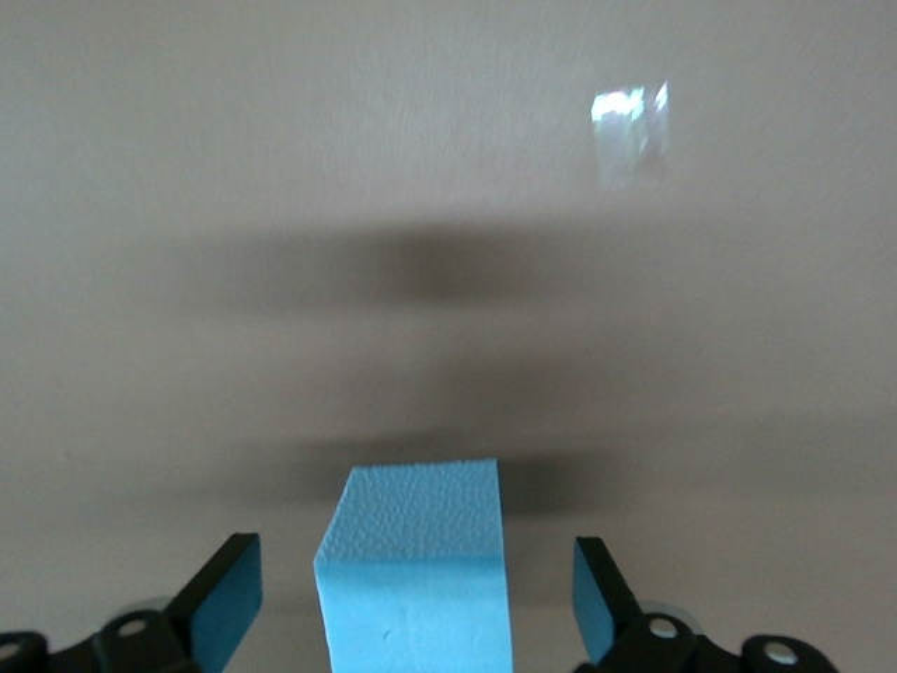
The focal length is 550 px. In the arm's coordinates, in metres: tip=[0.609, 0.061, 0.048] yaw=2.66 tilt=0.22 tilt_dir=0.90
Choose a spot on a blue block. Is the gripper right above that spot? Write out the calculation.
Blue block: at (409, 561)
Going straight down, the gripper lands at: (418, 548)
Gap right in the picture ≈ -0.001 m
Gap up in the picture ≈ 0.006 m, after correcting for the viewing angle (in raw pixels, the point is below the landing spot)
Picture right, in the arm's axes = (cos(yaw), sin(yaw)) = (cos(2.66), sin(2.66)) = (-0.886, 0.463)
Picture up, in the arm's axes = (-sin(yaw), cos(yaw)) = (-0.463, -0.886)
Move = gap right · picture right + gap up · picture up = -0.001 · (-0.886, 0.463) + 0.006 · (-0.463, -0.886) = (-0.002, -0.006) m
Target = tip + move = (0.609, 0.061) + (-0.002, -0.006) = (0.607, 0.055) m
Length of the move = √((-0.002)² + (-0.006)²) = 0.006 m
Lined up (within 0.02 m)? 0.006 < 0.02, so yes
